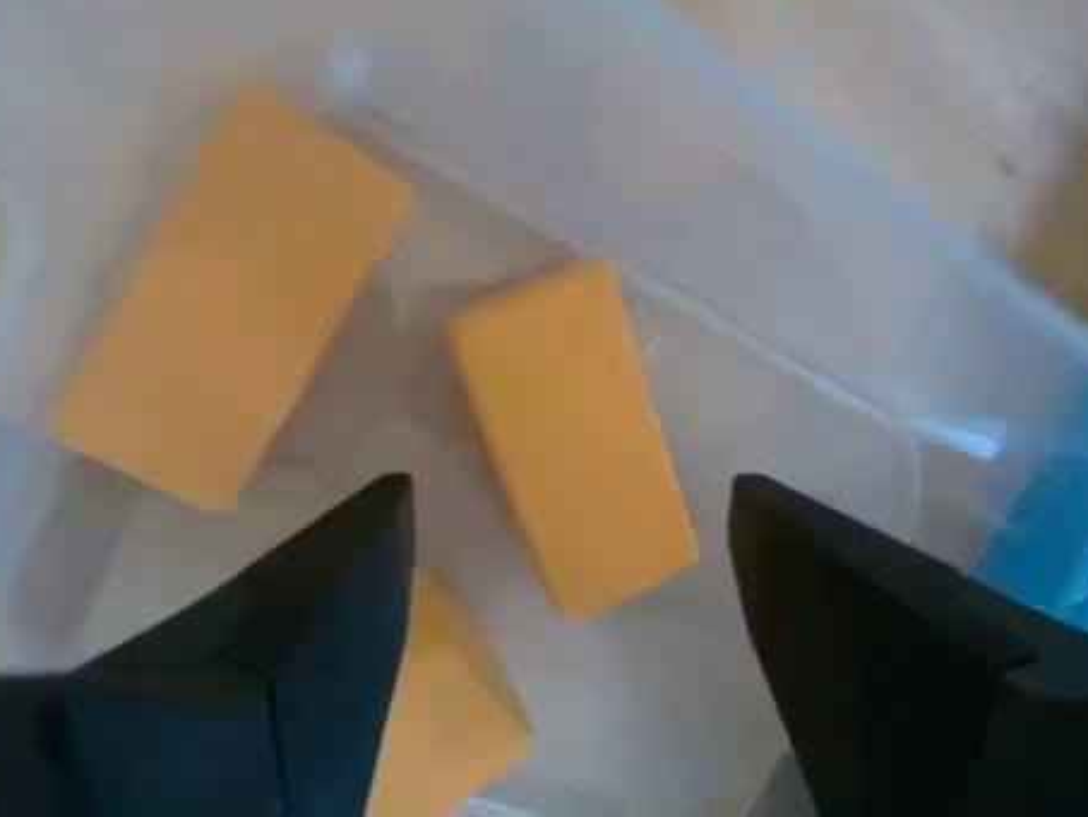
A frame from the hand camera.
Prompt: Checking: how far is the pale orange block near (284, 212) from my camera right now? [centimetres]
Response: about 10.9 cm

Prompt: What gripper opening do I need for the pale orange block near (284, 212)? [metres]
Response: about 0.028 m

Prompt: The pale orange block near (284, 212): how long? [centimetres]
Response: about 5.5 cm

